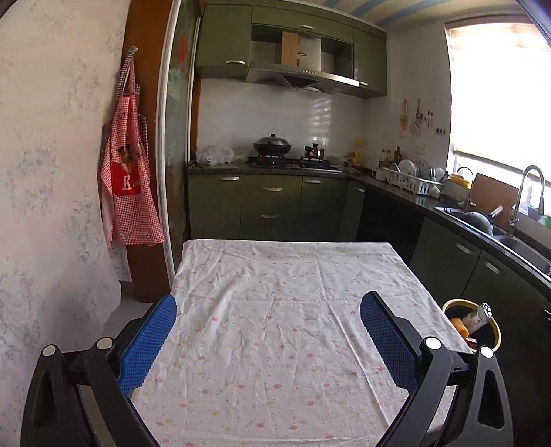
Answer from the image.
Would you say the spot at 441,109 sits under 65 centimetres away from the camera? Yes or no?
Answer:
No
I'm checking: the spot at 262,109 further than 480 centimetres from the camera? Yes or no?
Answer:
No
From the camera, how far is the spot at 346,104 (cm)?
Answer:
209.2 centimetres
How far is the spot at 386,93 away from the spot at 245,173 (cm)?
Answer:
157.9 centimetres
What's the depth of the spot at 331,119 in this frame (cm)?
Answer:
212.2 centimetres
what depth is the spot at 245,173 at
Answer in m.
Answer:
1.636 metres
